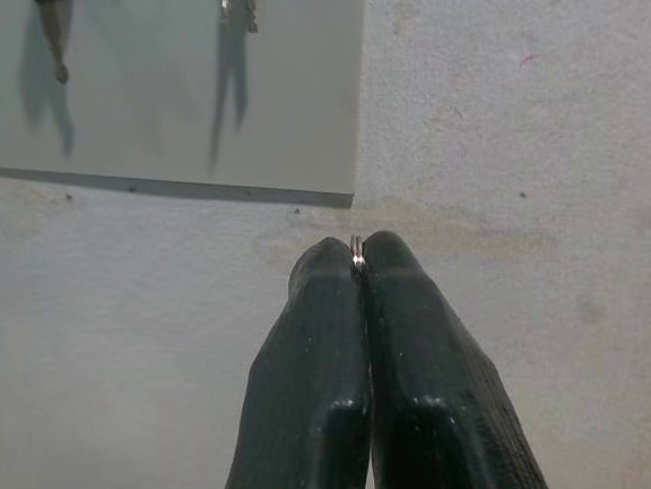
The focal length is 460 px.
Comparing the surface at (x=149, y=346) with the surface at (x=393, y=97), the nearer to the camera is the surface at (x=393, y=97).
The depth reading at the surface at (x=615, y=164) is twenty-six centimetres.
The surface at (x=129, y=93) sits twenty-eight centimetres from the camera.
